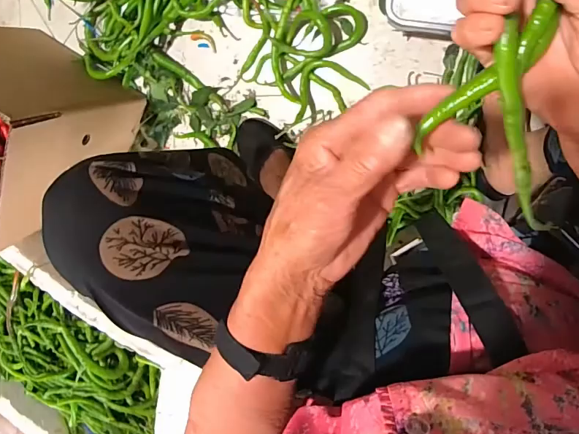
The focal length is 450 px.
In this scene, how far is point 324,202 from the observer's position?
23.6 cm

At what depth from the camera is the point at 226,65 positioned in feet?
2.285

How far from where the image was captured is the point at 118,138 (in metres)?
0.720

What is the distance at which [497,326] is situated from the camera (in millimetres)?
307

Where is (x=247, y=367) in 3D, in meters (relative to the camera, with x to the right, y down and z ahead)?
(-0.033, 0.103, 0.297)

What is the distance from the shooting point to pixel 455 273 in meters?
0.363

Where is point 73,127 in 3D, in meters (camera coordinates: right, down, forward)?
(-0.313, -0.113, 0.578)

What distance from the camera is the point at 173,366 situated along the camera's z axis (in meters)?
0.596

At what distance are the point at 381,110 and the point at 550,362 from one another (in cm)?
19.5

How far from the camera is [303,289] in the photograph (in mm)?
279

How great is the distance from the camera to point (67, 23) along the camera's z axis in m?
0.741

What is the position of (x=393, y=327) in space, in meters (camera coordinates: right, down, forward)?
(0.083, 0.093, 0.361)

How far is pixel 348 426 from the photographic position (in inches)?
10.83

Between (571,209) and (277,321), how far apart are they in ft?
0.668
